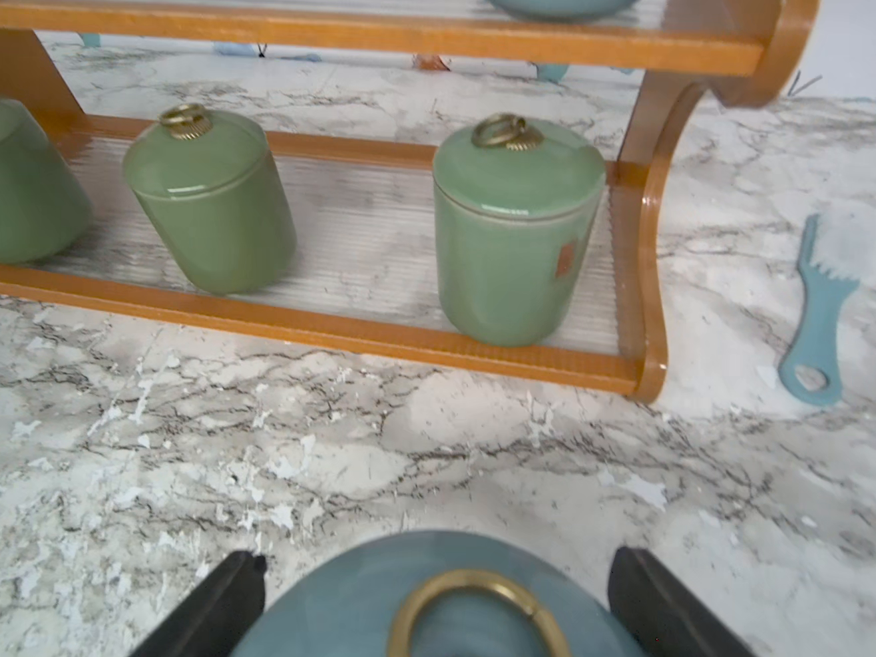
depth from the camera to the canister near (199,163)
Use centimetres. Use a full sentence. The distance from the camera to the canister near (199,163) is 22.2 centimetres.
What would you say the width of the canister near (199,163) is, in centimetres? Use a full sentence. The canister near (199,163) has a width of 7.1 centimetres.
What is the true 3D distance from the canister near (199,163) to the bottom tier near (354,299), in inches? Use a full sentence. The canister near (199,163) and the bottom tier near (354,299) are 4.4 inches apart.
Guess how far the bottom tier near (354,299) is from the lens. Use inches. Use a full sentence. The camera sees the bottom tier near (354,299) at a depth of 11.4 inches.
